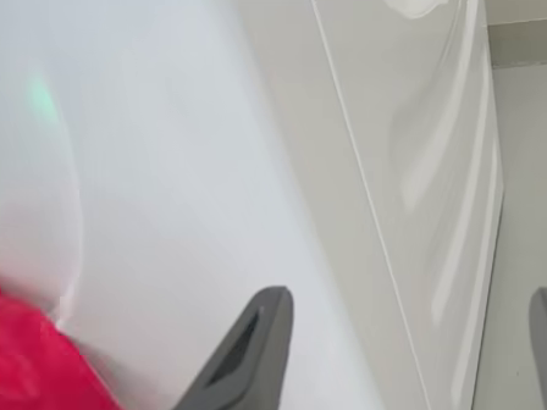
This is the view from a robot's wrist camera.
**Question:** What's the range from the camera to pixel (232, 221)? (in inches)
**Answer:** 8.6 in

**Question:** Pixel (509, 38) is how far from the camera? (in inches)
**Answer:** 33.3 in

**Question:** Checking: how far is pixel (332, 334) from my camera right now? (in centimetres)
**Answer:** 24.2 cm

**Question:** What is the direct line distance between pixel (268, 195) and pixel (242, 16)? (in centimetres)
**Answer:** 6.0 cm

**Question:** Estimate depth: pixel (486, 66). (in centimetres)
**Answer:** 54.3 cm

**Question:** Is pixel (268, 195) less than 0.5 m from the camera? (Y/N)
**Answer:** Y

